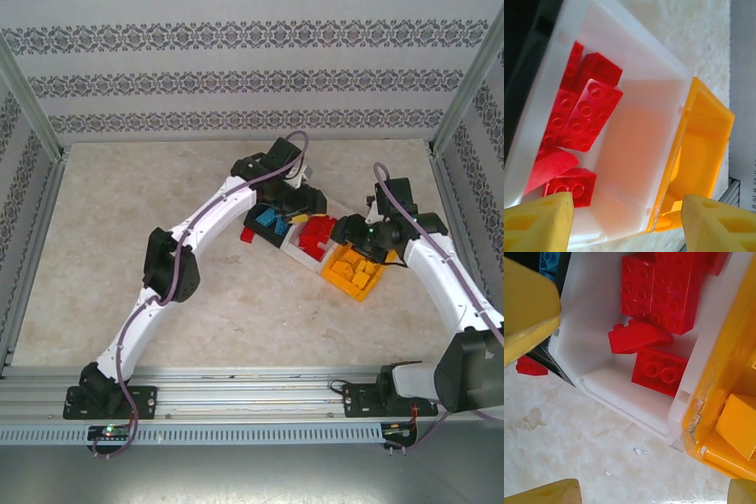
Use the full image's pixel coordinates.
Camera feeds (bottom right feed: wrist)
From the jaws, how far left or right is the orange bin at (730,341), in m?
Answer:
0.04 metres right
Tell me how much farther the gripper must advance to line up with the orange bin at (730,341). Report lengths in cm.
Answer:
Approximately 7 centimetres
